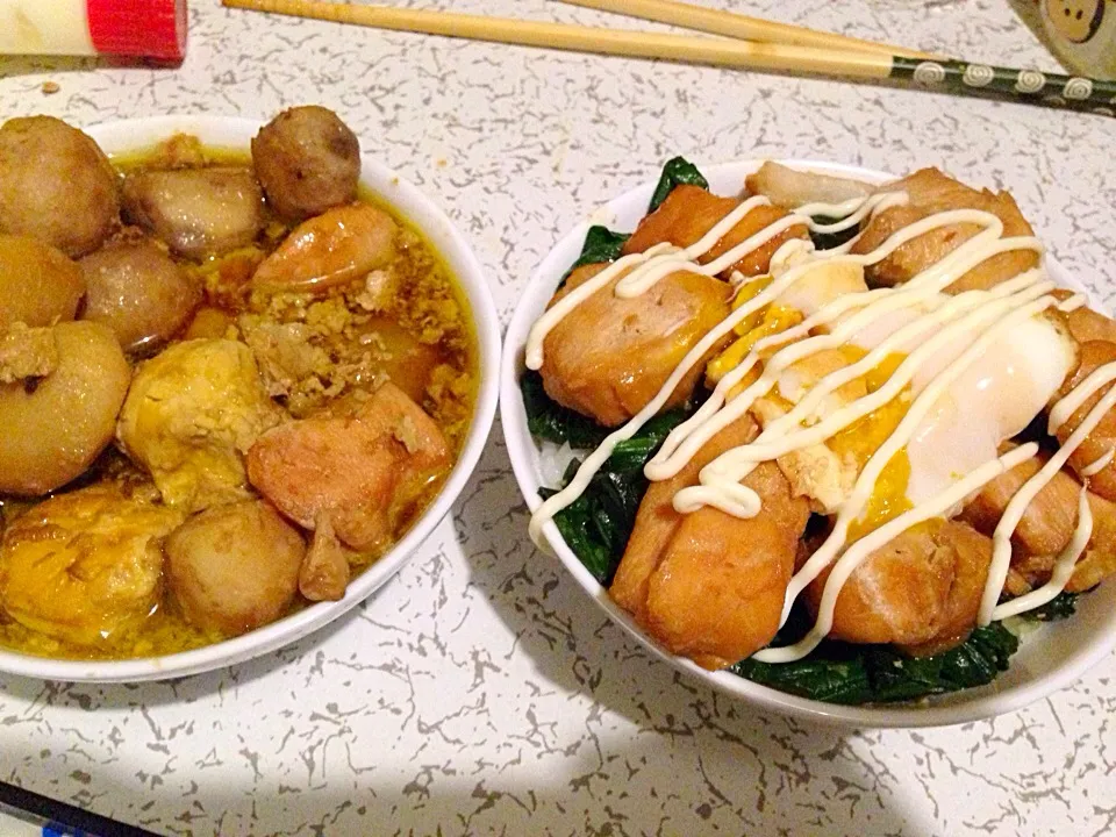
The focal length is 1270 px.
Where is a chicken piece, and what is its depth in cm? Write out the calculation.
Location: (712, 564)
Opposite edges: (674, 652), (756, 427)
Span in pixels = √((756 - 674)² + (652 - 427)²) = 239 px
True span ≈ 4.9 cm
Depth = focal length × true span / span in pixels = 1270 × 4.9 / 239 = 26.0 cm
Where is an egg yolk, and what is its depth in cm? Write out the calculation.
Location: (868, 444)
Opposite edges: (878, 528), (887, 356)
Span in pixels = √((887 - 878)² + (528 - 356)²) = 172 px
True span ≈ 3.7 cm
Depth = focal length × true span / span in pixels = 1270 × 3.7 / 172 = 27.3 cm
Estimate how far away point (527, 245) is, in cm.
39.4
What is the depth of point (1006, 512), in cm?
27.8
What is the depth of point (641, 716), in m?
0.311
